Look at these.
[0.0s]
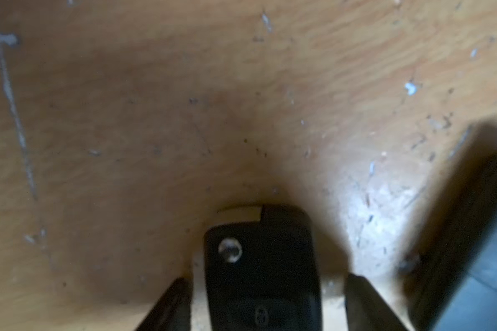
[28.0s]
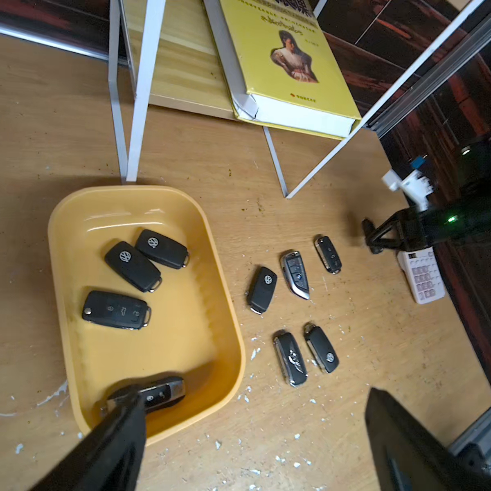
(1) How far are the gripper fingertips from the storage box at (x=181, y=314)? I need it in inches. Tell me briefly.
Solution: roughly 11.0 inches
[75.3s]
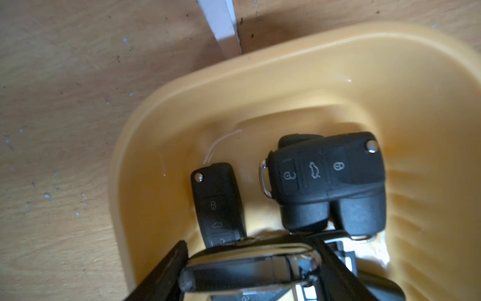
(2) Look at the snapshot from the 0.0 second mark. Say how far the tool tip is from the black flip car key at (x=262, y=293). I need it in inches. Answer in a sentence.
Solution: It's 0.9 inches.
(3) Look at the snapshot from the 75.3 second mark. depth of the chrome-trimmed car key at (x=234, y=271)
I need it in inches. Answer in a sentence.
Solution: Its depth is about 2.6 inches.
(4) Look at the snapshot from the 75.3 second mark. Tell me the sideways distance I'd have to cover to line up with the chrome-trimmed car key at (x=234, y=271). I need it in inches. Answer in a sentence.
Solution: That's 0.2 inches left.
